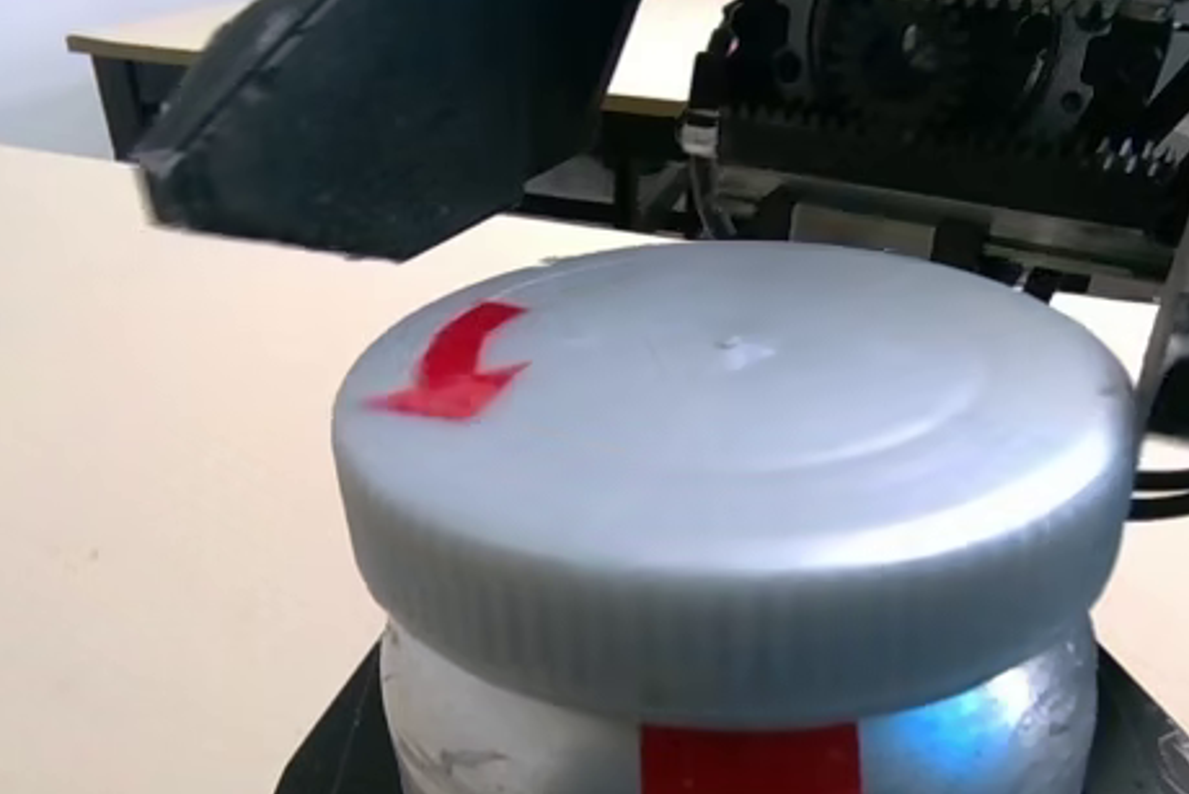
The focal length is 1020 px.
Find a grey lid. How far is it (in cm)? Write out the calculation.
Position in the image: (781, 482)
Endpoints: (342, 484), (1130, 484)
Apparent size = 1130 - 342 = 788 px
Physical size: about 6.0 cm
Depth = focal length * physical size / apparent size = 1020 * 6.0 / 788 = 7.8 cm
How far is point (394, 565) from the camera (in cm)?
7.6
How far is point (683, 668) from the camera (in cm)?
6.9
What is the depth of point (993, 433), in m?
0.078
